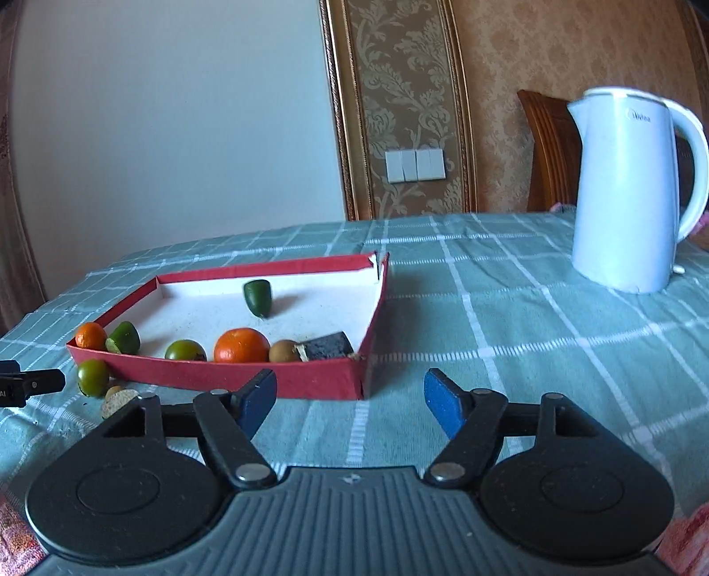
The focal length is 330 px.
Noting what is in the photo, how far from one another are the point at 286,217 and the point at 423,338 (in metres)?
0.756

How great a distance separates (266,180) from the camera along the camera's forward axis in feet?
2.914

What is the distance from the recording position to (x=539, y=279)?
33.7cm

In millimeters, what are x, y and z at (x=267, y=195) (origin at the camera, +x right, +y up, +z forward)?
(-241, 287, 905)

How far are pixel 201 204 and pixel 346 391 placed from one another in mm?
890

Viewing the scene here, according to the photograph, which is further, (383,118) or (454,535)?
(383,118)

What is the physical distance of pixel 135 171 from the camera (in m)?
0.832

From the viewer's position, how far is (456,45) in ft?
2.443

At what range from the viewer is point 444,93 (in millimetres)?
806

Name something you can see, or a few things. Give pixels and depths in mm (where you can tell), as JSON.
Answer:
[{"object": "gilt-framed panel", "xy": [399, 97], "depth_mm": 796}, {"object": "patterned curtain", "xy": [13, 266]}, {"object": "plain white wall", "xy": [177, 110], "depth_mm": 781}, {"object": "white electric kettle", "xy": [629, 191]}]

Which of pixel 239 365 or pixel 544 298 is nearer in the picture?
pixel 239 365

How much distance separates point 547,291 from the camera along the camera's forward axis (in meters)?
0.309

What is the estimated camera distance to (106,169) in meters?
0.808

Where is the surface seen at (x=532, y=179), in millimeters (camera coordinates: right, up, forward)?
(608, 387, 942)

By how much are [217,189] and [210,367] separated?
822mm

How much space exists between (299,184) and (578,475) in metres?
0.938

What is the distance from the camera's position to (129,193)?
0.854 metres

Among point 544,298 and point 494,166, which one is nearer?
point 544,298
